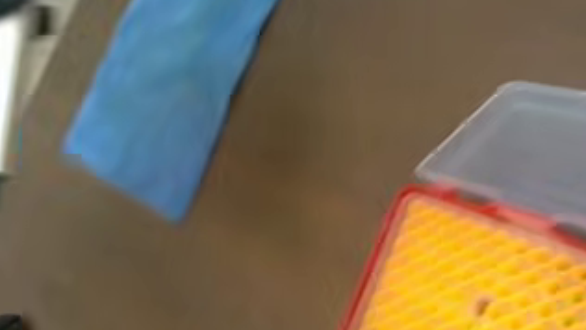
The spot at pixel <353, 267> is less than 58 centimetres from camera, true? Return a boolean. True
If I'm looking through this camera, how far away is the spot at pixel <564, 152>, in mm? Approximately 301 millimetres.
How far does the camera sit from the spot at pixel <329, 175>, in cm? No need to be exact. The depth is 42 centimetres.
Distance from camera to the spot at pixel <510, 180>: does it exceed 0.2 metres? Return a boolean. True
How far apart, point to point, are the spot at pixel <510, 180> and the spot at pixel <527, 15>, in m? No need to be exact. Roughly 0.10 metres in a straight line.
